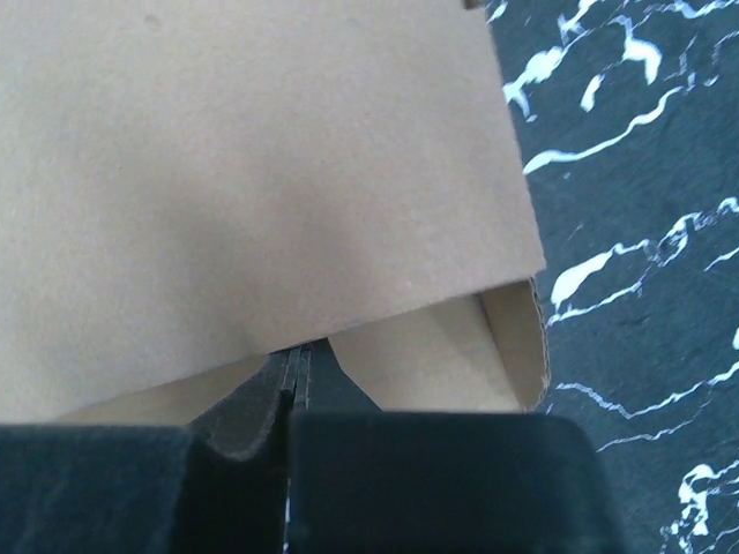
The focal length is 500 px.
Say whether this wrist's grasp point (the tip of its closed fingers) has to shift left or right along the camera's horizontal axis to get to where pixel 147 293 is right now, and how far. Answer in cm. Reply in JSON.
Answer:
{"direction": "left", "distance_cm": 3.2}

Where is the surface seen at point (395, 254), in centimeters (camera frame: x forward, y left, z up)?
(11.8, -0.6, 0.5)

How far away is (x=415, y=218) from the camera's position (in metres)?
0.12

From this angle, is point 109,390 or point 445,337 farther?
point 445,337

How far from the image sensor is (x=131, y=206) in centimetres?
11.1

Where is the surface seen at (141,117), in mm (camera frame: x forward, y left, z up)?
(108, 51, 36)

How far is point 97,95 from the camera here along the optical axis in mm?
107

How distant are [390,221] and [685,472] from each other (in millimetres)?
176

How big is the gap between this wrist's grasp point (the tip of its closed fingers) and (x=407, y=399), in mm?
56

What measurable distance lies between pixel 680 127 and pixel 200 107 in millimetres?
164

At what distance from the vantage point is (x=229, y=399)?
89 mm

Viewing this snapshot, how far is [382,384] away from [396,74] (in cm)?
11.0

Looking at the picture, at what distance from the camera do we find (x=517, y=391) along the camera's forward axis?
7.41 inches

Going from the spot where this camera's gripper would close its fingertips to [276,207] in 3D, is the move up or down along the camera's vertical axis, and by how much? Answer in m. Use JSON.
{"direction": "up", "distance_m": 0.035}

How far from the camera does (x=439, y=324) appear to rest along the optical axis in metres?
0.18

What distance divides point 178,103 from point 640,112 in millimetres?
155

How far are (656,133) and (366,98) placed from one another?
122 millimetres

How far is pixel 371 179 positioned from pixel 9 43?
0.09 meters

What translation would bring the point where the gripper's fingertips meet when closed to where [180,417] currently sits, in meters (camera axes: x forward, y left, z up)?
(0.029, 0.049, -0.032)

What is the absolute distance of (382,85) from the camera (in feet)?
0.37

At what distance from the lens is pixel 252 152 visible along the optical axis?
11.2 cm

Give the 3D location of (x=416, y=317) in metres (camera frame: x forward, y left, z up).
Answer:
(0.182, -0.016, -0.015)

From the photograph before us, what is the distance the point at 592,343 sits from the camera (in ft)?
0.64

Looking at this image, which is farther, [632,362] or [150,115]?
[632,362]
